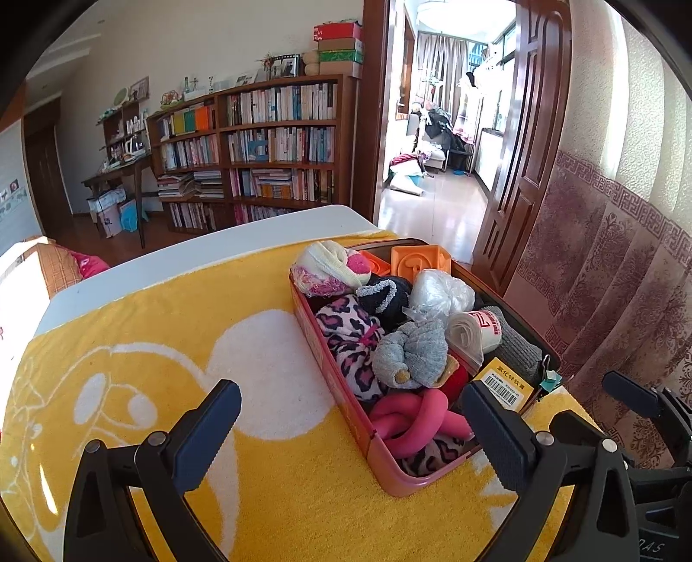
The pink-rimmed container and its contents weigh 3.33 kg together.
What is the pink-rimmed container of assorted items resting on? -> It is resting on a yellow cloth with pale designs, spread over a white table.
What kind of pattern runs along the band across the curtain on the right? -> The band has a repeating geometric pattern of angular, maze-like shapes.
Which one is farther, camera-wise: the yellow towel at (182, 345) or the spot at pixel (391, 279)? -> the yellow towel at (182, 345)
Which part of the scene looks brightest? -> The room through the open doorway
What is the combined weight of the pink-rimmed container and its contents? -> 3.33 kg
